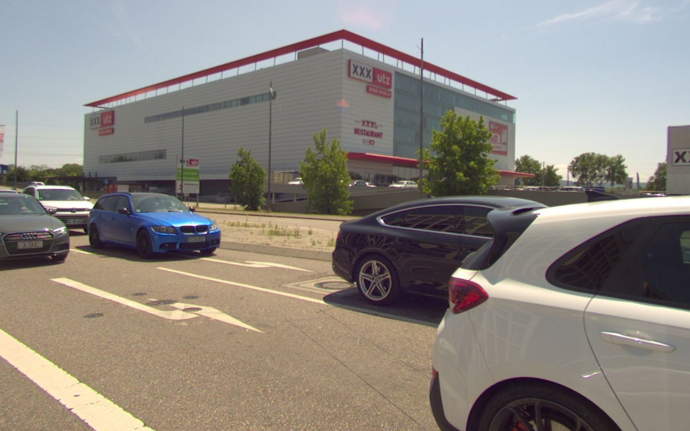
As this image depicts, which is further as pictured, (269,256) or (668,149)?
(668,149)

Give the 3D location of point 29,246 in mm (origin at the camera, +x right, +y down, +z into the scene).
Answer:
(-6077, 582, 9171)

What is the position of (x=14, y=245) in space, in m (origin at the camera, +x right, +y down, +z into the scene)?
(-6.27, 0.55, 8.99)

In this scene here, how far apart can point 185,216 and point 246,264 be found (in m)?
2.38

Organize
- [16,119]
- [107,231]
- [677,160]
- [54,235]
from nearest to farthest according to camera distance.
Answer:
1. [54,235]
2. [107,231]
3. [677,160]
4. [16,119]

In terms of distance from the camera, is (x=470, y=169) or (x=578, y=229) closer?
(x=578, y=229)

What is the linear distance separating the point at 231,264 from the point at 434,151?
28989 mm

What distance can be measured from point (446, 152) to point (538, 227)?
108 feet

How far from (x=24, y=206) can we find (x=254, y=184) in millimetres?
40654

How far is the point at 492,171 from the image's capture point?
34378 mm

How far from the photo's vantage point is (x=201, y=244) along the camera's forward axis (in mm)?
11028

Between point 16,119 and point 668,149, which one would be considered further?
point 16,119

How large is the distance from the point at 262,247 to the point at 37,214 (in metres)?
4.94

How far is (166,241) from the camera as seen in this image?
10.4 meters

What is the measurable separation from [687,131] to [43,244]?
3550 cm

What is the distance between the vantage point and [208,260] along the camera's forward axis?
10.4 m

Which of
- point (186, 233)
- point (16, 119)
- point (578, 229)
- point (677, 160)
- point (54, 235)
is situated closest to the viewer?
point (578, 229)

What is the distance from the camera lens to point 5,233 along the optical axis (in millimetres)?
8869

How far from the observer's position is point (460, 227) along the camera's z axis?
104 inches

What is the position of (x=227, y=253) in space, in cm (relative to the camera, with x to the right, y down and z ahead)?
(-285, 89, 1179)

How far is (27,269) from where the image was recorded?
8.80m

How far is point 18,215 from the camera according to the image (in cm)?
964

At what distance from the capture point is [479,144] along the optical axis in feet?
113
